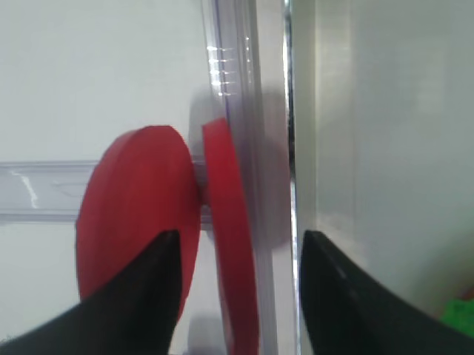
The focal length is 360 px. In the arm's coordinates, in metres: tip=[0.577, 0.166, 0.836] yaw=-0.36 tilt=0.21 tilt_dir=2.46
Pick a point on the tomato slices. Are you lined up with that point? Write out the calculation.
Tomato slices: at (221, 243)
Where the gripper would land: (240, 244)
Offset right in the image ≈ -0.001 m
Offset up in the image ≈ 0.012 m
Image right, in the arm's axes = (cos(yaw), sin(yaw)) = (cos(-0.36), sin(-0.36)) = (0.936, -0.352)
Image up, in the arm's axes = (-sin(yaw), cos(yaw)) = (0.352, 0.936)
Move = offset right × image right + offset up × image up = -0.001 × (0.936, -0.352) + 0.012 × (0.352, 0.936) = (0.003, 0.012) m
Target = tip + move = (0.577, 0.166) + (0.003, 0.012) = (0.580, 0.178) m
Distance to move = √(0.003² + 0.012²) = 0.012 m
Lined up (within 0.02 m)? 0.012 < 0.02, so yes
